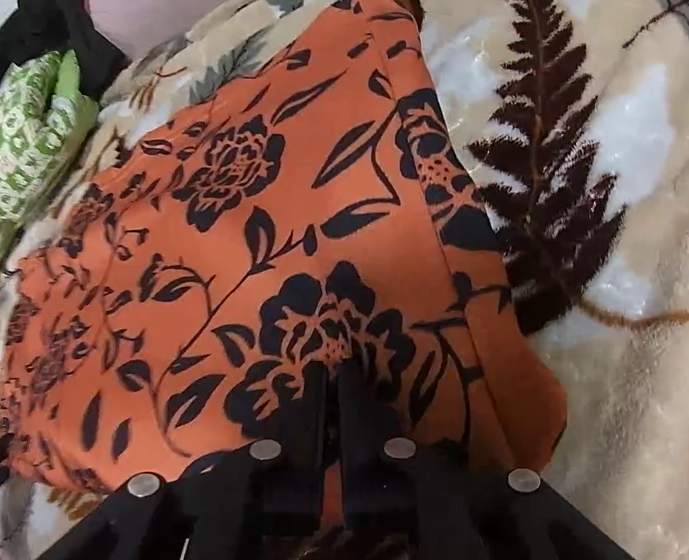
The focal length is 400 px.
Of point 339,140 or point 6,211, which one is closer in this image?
point 339,140

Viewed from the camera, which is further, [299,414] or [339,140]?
[339,140]

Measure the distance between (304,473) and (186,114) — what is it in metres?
0.26

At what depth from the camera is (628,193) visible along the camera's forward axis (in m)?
0.11

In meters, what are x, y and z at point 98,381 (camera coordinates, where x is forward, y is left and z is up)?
(0.177, 0.131, -0.055)

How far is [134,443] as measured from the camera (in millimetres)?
143

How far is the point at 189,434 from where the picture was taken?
0.436 ft

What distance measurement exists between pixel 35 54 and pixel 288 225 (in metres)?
0.66

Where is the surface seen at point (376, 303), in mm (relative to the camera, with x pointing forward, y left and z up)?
(121, -10, -7)

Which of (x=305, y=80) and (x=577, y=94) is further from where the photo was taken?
(x=305, y=80)

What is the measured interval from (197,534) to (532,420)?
85mm

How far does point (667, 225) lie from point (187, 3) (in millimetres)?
527

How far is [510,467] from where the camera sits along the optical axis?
0.09m

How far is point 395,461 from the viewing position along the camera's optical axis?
0.07 metres

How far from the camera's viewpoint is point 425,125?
0.14 m

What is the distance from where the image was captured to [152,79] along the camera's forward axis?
402mm

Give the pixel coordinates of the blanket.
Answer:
(679,213)

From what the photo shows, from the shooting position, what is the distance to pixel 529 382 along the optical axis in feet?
0.32
